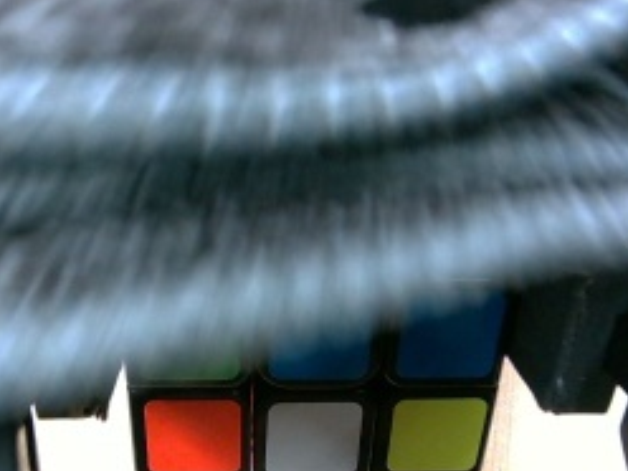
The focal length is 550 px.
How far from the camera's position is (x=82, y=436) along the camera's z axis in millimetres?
204

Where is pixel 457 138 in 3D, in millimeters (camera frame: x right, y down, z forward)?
(16, -11, 62)

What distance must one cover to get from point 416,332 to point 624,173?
0.04 m

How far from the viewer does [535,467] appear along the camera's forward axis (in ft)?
0.55

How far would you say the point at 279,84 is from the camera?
0.196 ft

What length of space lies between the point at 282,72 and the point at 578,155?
1.35 inches

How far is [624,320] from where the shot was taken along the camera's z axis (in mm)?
77

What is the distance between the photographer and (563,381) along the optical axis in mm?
80

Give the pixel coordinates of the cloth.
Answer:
(239, 163)

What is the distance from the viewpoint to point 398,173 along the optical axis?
2.43 inches

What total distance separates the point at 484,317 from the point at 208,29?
0.192 ft

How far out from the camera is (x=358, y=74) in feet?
0.20

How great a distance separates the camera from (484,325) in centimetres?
8.8

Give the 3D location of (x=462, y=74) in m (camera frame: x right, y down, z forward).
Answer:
(0.016, -0.018, 0.061)

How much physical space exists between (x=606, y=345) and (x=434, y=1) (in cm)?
5.2
